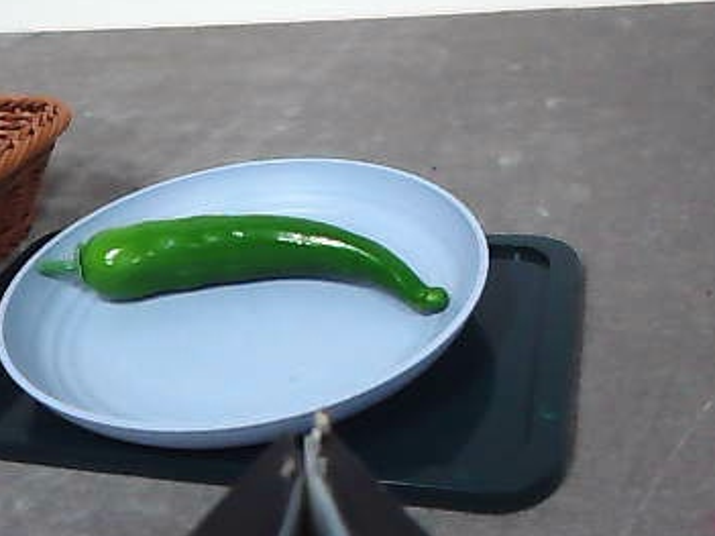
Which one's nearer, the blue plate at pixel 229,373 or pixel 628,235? the blue plate at pixel 229,373
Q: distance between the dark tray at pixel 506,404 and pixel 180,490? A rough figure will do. ~0.12 meters
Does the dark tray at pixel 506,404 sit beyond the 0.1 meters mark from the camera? yep
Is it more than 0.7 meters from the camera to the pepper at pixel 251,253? nope
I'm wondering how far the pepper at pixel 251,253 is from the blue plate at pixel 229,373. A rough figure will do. ~0.06 meters
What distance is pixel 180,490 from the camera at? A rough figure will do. ~0.31 meters
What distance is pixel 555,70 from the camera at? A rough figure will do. ~0.60 meters
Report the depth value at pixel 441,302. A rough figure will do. ~0.36 meters
